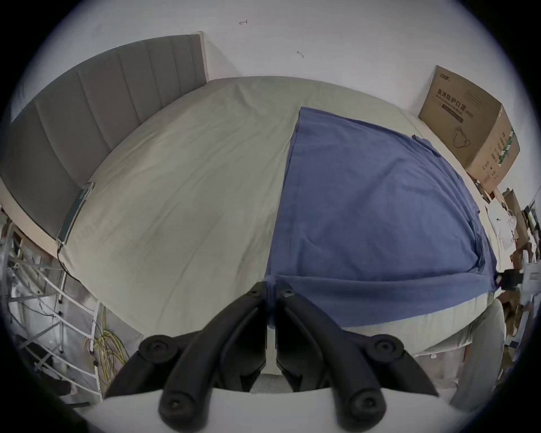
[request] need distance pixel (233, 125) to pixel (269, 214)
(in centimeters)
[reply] They're about 24.5 cm apart.
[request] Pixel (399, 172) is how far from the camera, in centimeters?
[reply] That's 24.1 cm.
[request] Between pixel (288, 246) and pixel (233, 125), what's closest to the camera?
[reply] Pixel (288, 246), I think.
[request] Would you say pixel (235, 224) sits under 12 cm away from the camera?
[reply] no
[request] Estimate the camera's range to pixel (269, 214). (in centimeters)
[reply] 18.5 cm.
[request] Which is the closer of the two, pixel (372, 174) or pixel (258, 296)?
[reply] Pixel (258, 296) is closer.
